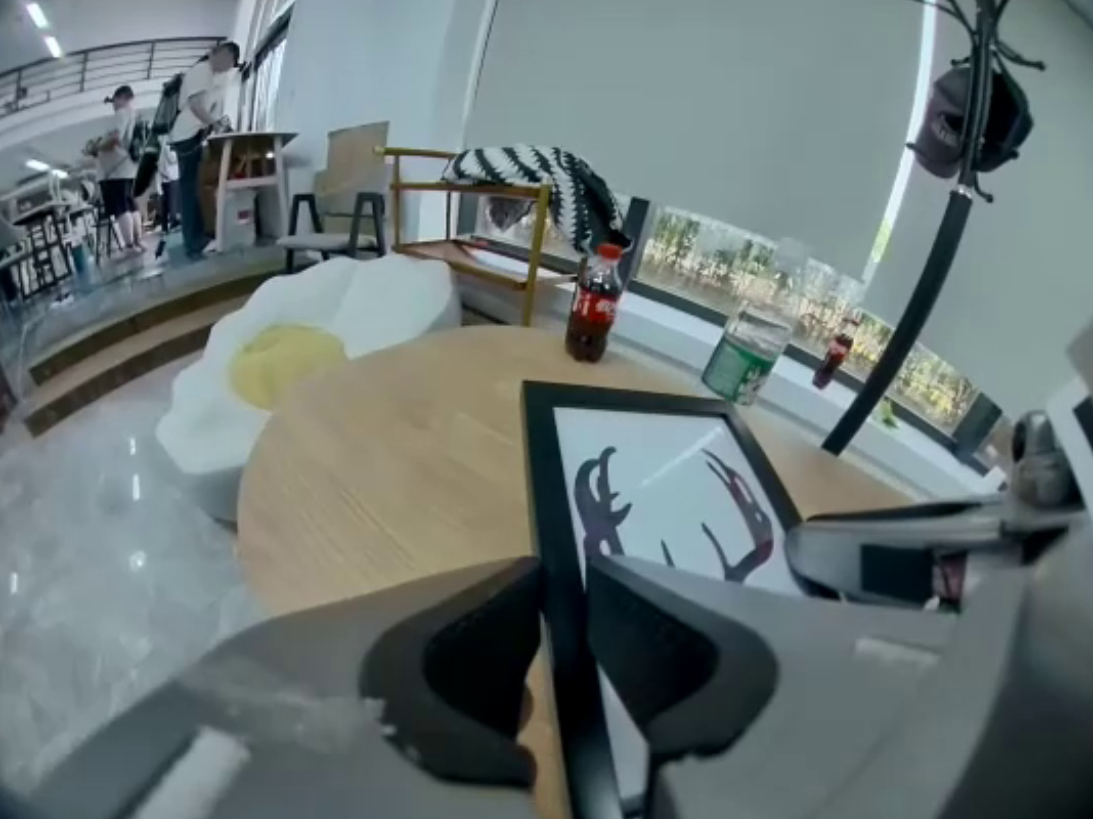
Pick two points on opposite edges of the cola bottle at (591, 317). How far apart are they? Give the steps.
Physical span ≈ 16.9 cm
Edge pixels: (582, 358), (608, 245)
Span in pixels = sqrt((608 - 582)^2 + (358 - 245)^2) = 116 px
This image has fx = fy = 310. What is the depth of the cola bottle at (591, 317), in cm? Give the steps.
Depth = focal length * physical span / span in pixels = 310 * 16.9 / 116 = 45.2 cm
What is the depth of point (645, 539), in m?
0.125
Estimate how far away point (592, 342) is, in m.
0.456
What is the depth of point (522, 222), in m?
1.387
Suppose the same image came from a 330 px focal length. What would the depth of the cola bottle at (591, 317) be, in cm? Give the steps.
Depth = focal length * physical span / span in pixels = 330 * 16.9 / 116 = 48.1 cm
